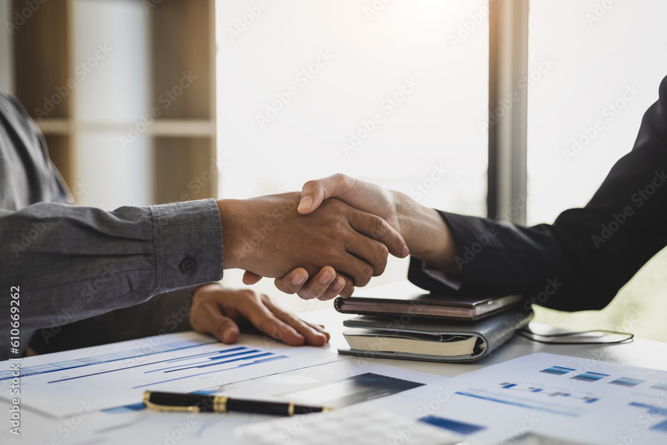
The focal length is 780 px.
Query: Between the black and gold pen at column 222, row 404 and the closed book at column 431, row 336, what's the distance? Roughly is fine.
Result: 21 cm.
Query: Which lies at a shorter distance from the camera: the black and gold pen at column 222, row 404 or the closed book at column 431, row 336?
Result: The black and gold pen.
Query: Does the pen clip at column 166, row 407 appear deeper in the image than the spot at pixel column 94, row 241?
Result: Nope.
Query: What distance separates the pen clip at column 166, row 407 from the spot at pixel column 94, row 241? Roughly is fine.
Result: 16 cm.
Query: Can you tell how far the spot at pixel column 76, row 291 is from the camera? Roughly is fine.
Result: 63 cm.
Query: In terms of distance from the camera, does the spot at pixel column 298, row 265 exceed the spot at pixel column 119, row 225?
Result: Yep.
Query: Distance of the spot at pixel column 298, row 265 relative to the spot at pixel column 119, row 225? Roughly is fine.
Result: 20 cm.
